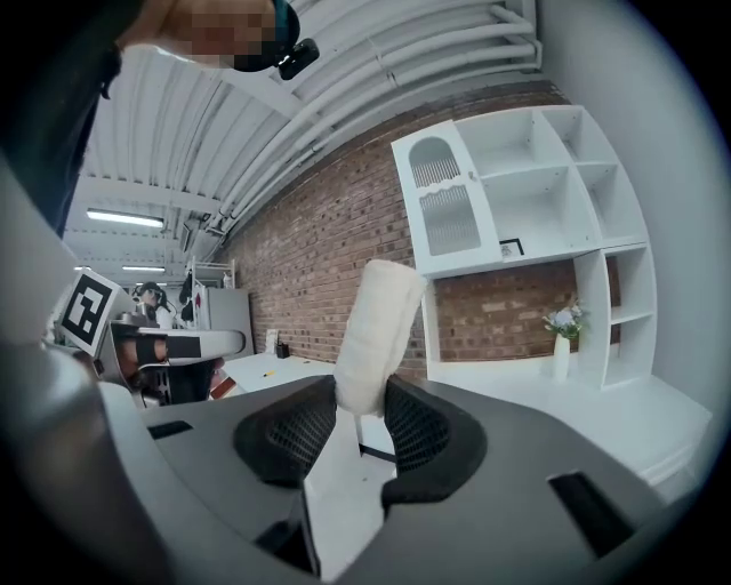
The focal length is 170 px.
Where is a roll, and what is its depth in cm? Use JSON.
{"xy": [378, 321], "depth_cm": 9.7}
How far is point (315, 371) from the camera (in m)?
1.10
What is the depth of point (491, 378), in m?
0.62
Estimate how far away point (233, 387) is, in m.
1.06
